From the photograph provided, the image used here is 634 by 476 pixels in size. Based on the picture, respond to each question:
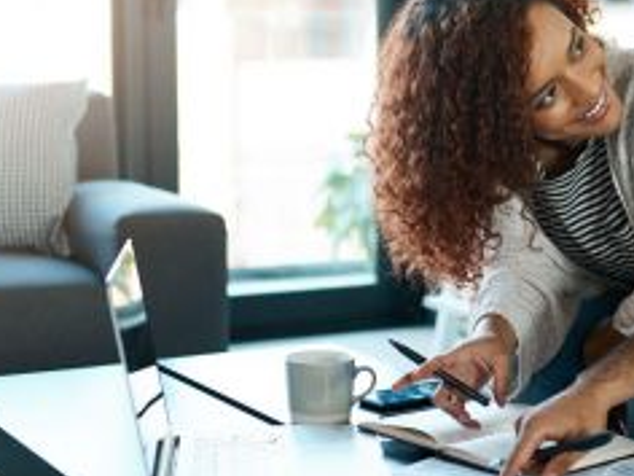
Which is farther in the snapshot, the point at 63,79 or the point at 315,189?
the point at 315,189

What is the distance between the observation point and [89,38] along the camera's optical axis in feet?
14.4

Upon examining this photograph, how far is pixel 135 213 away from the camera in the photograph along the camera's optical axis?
3220 millimetres

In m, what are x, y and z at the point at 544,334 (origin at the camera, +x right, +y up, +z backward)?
(0.30, -0.13, -2.27)

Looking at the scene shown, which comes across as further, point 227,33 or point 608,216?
point 227,33

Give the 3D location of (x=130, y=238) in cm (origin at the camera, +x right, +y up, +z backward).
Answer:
(-34, 0, -317)

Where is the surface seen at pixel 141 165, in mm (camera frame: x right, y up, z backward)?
(-443, 183, -4383)

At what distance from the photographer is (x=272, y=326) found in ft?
15.0

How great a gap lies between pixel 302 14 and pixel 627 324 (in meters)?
2.53

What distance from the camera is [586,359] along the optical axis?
2.38m

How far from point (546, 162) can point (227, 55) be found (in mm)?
2353

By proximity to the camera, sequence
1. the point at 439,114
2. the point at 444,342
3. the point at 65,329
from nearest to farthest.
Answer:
the point at 439,114 → the point at 65,329 → the point at 444,342

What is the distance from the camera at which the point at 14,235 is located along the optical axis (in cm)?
344

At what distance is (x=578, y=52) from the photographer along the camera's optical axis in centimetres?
209

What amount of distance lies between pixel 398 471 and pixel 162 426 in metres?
0.32

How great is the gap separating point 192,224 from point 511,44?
4.32 feet

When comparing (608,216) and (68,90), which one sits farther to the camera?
(68,90)

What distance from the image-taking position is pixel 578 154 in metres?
2.26

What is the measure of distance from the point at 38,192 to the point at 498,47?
161 cm

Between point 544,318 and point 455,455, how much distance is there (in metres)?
0.58

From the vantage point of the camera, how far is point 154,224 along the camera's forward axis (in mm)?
3212

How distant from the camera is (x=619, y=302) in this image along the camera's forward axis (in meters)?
2.43

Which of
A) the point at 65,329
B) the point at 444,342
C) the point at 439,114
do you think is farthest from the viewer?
the point at 444,342
